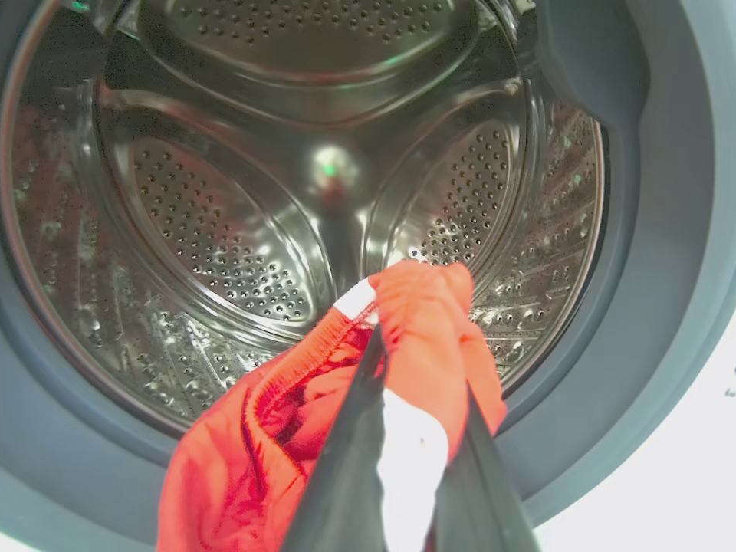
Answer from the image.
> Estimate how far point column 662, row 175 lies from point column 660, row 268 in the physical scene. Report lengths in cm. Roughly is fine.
Close to 4 centimeters.
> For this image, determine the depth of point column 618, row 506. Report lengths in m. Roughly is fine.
Approximately 0.19 meters.
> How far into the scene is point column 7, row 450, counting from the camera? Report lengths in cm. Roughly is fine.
Maybe 16 centimeters.
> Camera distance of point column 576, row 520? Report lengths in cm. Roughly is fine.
I'd estimate 19 centimeters.
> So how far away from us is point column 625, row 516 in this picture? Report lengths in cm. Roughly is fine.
That's 19 centimeters.
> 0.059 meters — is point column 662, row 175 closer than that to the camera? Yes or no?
no
